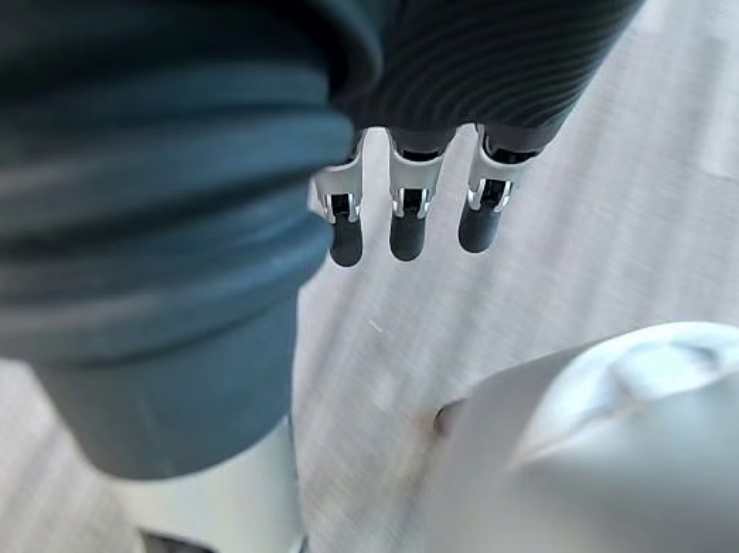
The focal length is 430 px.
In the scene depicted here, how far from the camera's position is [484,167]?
150mm

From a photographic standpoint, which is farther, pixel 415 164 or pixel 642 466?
pixel 642 466

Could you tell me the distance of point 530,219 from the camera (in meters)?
0.615

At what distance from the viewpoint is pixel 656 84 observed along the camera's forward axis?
0.632m

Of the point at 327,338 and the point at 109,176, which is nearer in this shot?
the point at 109,176

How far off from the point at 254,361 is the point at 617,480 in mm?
202

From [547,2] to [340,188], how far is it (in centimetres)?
9.4

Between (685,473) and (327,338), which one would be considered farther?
(327,338)

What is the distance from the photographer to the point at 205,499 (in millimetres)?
62

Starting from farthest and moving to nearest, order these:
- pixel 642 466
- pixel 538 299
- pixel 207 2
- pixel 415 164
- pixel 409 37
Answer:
pixel 538 299, pixel 642 466, pixel 415 164, pixel 409 37, pixel 207 2

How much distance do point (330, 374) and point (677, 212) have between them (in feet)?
1.751

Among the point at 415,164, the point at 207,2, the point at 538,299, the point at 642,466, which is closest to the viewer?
the point at 207,2

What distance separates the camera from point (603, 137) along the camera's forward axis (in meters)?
0.627

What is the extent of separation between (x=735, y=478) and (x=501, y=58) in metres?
0.210

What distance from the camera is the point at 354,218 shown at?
16.6 centimetres

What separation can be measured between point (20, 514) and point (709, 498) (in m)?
0.918

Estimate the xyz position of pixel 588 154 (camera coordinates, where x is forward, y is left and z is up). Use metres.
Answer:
(0.625, -0.321, 0.178)

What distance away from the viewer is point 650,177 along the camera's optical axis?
0.595 m

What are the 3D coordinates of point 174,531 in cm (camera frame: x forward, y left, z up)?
(6.2, 2.9, -3.8)

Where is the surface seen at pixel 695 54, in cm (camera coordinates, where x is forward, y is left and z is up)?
(63.2, -48.7, 33.2)

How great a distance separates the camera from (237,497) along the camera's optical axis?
2.53 inches

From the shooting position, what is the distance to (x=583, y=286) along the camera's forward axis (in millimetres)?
573
